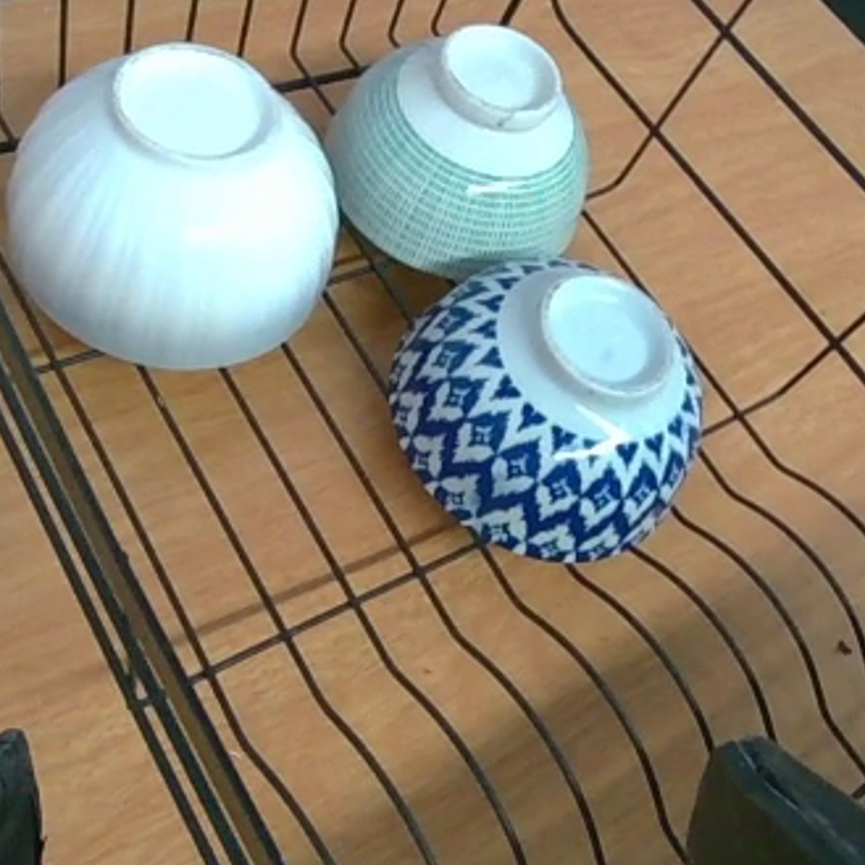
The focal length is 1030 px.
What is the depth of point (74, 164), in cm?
32.2
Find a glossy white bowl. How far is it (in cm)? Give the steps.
Position in the image: (169, 185)
Opposite edges: (9, 205), (335, 205)
Span in the image = 335 - 9 = 326 px
Physical span ≈ 10.9 cm
Distance = focal length × physical span / span in the image = 1030 × 10.9 / 326 = 34.4 cm
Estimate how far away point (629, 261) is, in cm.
47.4
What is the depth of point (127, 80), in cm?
32.5
